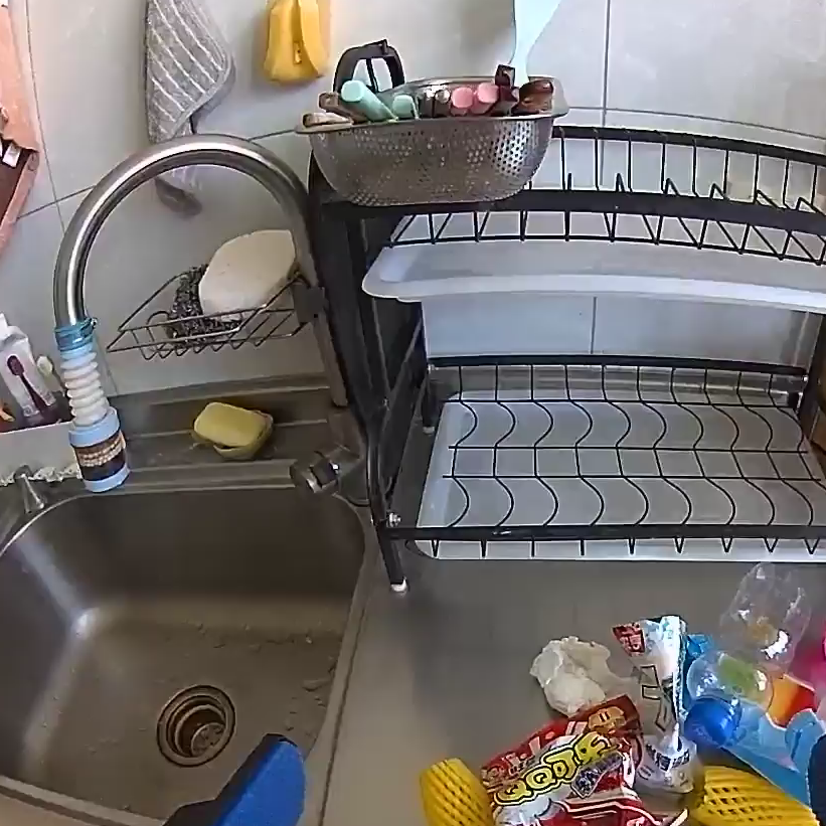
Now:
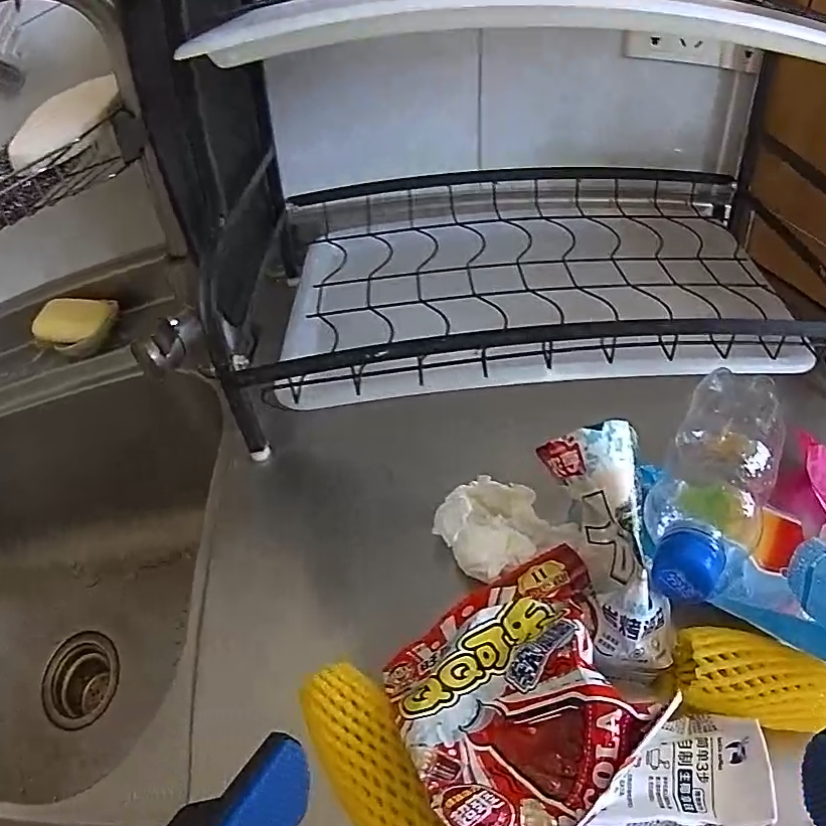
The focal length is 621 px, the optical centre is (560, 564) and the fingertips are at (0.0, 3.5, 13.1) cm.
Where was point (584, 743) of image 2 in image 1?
out of view
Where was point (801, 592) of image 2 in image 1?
[791, 749]
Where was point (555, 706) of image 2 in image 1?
[601, 810]
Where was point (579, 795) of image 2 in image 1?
out of view
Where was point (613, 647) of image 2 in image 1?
[650, 774]
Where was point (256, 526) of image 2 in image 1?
[391, 642]
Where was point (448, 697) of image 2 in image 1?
[529, 794]
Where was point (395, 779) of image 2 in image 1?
out of view
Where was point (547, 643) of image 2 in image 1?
[603, 766]
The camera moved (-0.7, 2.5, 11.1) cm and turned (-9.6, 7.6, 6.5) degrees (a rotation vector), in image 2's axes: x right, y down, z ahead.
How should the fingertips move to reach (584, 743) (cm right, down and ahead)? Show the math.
Match in image 1: out of view, so can't triangulate
Depth ≈ 20.8 cm
Right of the camera ≈ 0.8 cm
Down from the camera ≈ 6.2 cm
From the fingertips = (right, down, depth) - fingertips = (0.8, 6.2, 20.8) - (0.0, 3.5, 13.1) = (0.8, 2.7, 7.7) cm
Between the fingers? no
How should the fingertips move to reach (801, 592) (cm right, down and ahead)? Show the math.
Match in image 1: (791, 749)
Lens distortion: too large to triangulate
Depth ≈ 26.3 cm
Right of the camera ≈ 10.7 cm
Down from the camera ≈ 1.2 cm
From the fingertips = (right, down, depth) - fingertips = (10.7, 1.2, 26.3) - (0.0, 3.5, 13.1) = (10.7, -2.3, 13.2) cm
Between the fingers? no
